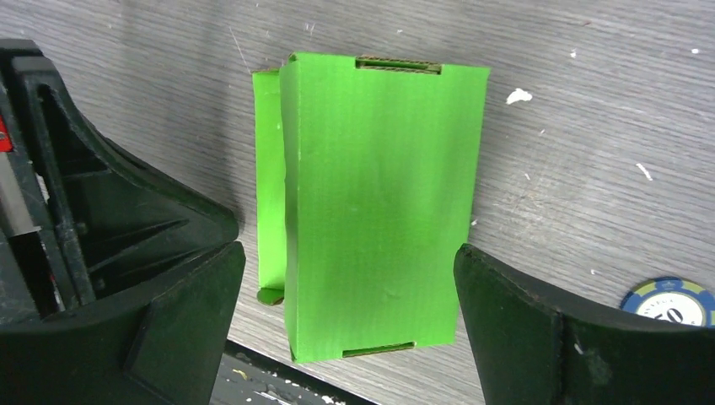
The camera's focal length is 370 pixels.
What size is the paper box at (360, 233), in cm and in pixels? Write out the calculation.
Actual size ≈ 12.6 cm
Edges: (352, 355), (372, 57)
Size in pixels = √((372 − 352)² + (355 − 57)²) = 299 px
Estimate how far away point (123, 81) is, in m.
0.211
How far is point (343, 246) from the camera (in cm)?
15.0
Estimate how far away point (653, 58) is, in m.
0.151
